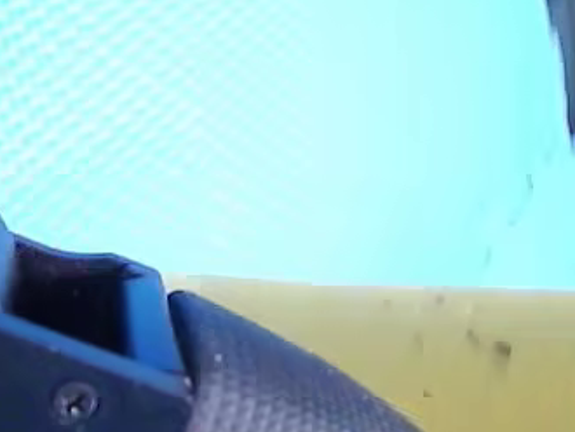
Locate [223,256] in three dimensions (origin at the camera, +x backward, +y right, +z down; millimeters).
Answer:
(-287, -16, 10)

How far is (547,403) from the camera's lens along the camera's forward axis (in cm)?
13.0

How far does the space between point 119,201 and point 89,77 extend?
0.091 ft

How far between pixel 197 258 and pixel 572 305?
0.145 metres

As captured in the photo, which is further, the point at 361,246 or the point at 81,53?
the point at 361,246

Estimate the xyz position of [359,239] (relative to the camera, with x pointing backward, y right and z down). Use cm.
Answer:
(-34.9, 2.1, 0.7)

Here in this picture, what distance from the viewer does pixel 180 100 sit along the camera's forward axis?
27.2cm

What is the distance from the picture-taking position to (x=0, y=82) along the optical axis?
8.78 inches

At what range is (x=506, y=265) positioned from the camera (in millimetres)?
452

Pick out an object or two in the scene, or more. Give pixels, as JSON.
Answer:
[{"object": "can", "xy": [487, 345]}]

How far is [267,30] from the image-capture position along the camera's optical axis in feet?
0.996

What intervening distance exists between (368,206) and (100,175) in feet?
0.408

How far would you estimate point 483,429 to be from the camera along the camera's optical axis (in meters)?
0.133

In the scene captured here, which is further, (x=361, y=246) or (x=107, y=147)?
(x=361, y=246)

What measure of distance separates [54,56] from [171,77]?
39 mm

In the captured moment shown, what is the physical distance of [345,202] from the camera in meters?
0.341

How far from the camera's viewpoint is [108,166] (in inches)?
9.85
